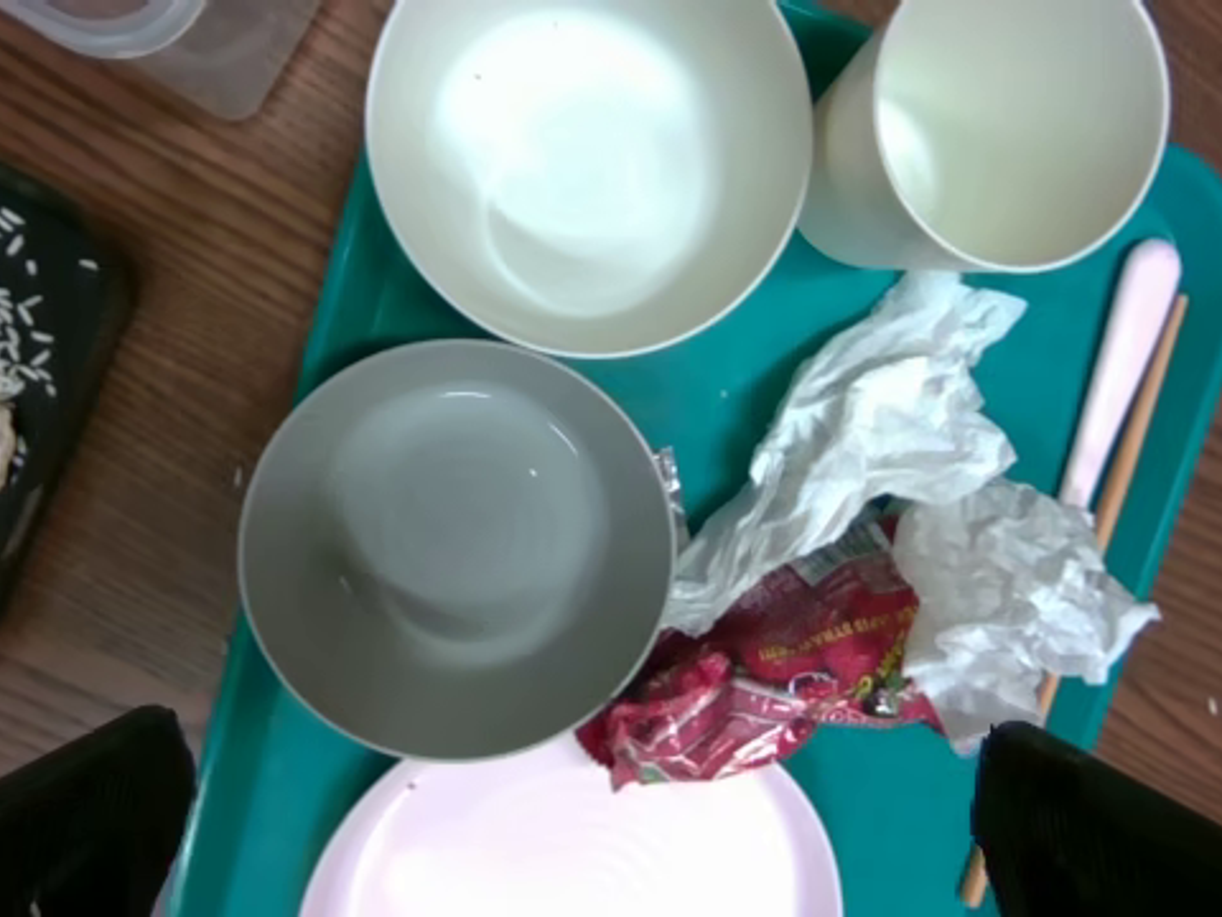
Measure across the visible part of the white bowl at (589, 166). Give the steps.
True span: about 11.7 cm
Edge pixels: (372, 179), (805, 179)
Span in pixels = 805 - 372 = 433 px
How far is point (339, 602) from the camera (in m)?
0.257
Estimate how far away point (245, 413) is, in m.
0.263
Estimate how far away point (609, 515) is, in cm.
26.9
